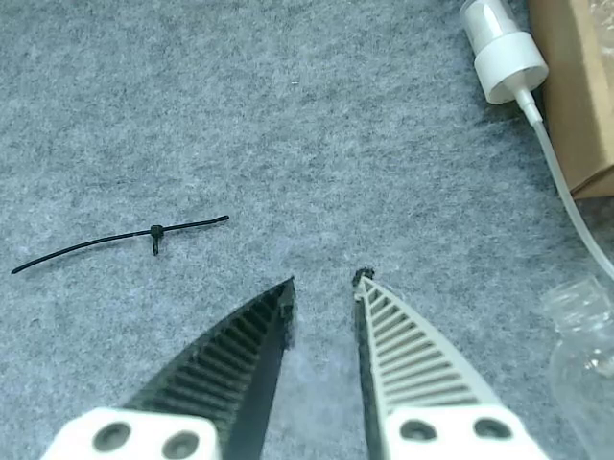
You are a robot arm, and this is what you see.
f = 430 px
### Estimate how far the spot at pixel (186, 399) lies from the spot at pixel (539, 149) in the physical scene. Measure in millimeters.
158 mm

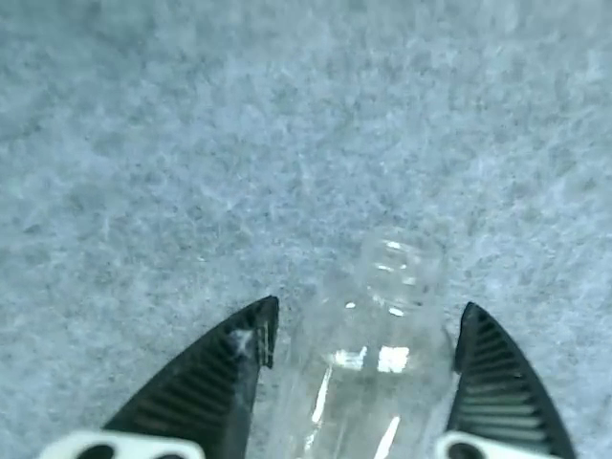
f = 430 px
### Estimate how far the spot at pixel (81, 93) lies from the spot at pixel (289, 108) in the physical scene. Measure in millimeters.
53 mm

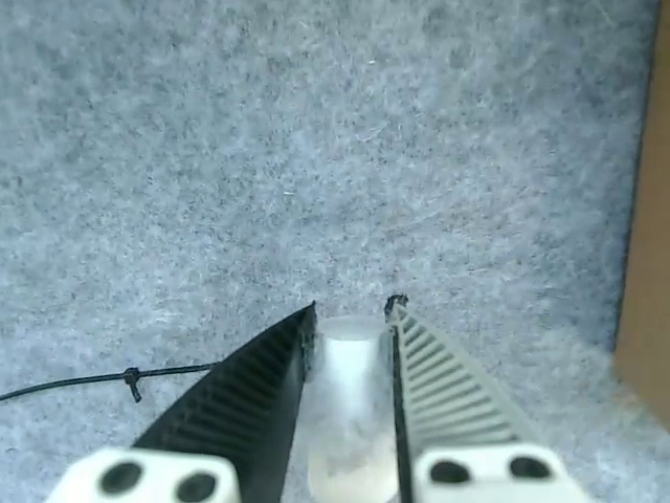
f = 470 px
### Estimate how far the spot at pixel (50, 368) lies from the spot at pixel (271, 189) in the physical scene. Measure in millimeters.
113 mm

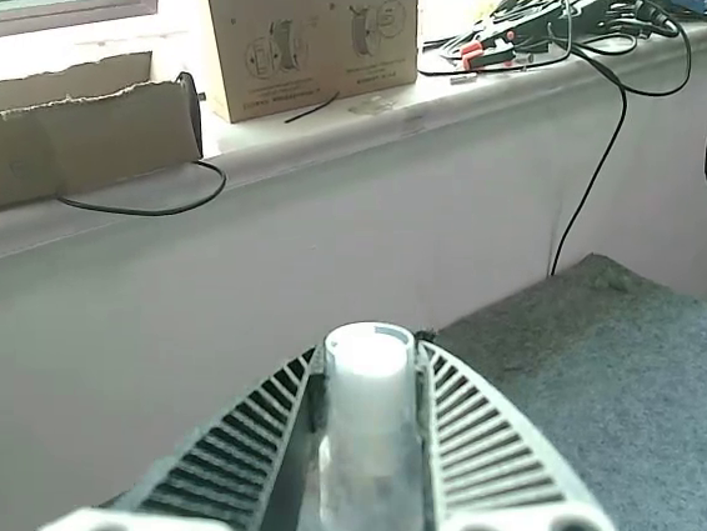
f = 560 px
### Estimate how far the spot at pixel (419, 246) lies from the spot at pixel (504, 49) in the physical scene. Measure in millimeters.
205 mm

